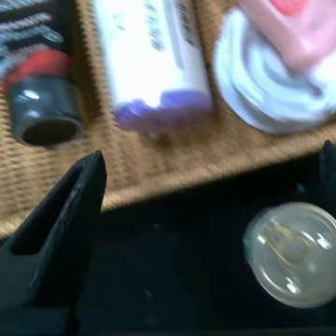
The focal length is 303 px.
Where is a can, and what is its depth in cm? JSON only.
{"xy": [298, 254], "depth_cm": 19.8}
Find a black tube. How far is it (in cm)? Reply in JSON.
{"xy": [35, 69], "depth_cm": 18.8}
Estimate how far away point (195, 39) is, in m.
0.195
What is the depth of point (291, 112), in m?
0.200
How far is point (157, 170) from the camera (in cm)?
23.2
